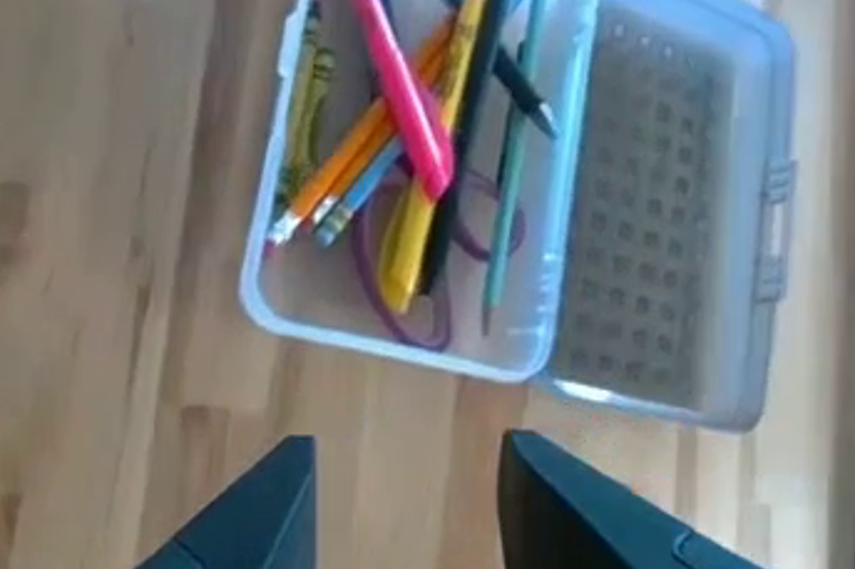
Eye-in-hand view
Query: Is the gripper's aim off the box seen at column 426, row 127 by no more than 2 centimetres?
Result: No.
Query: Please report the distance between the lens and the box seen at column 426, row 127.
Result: 32.7 centimetres.
